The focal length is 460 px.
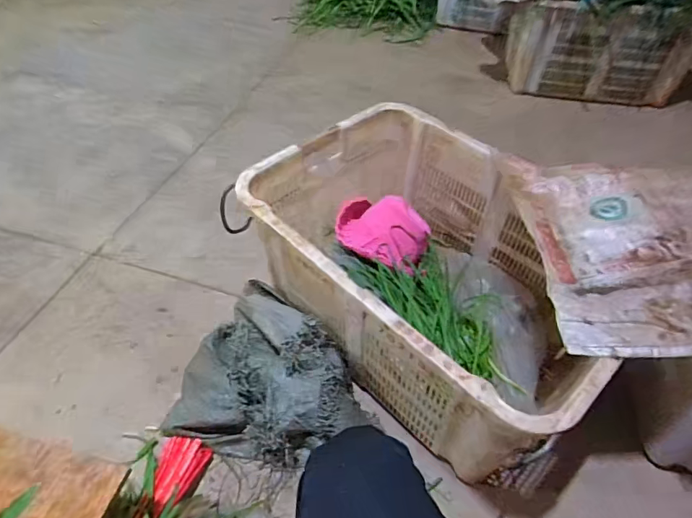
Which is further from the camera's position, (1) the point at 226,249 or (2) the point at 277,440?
(1) the point at 226,249

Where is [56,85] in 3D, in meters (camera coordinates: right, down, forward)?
(-1.228, -0.737, 1.947)

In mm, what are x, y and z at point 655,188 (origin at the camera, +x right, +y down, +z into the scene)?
(553, -126, 820)

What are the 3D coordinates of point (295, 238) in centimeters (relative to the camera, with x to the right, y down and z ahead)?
(-8.4, -3.5, 77.2)

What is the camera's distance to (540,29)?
6.111ft

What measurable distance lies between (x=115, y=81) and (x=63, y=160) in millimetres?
654

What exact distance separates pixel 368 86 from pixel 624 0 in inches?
39.52

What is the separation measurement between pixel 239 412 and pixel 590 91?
82.45 inches

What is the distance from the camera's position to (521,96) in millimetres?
2110

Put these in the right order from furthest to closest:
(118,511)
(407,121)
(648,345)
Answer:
1. (407,121)
2. (118,511)
3. (648,345)

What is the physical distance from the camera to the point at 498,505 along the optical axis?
2.845 feet

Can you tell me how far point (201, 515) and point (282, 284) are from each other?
460mm

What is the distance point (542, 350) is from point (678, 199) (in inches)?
15.63

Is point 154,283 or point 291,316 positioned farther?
point 154,283

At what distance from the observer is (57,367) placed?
102.6 centimetres

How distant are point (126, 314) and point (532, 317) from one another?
0.967 m

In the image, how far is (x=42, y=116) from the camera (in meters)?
1.711

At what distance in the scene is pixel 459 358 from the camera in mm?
877

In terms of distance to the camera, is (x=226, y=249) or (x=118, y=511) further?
(x=226, y=249)

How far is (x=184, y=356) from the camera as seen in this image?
41.32 inches

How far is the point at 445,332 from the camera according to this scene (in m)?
0.898

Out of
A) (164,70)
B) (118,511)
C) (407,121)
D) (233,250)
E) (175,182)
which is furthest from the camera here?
(164,70)

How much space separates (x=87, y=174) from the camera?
1.532 m
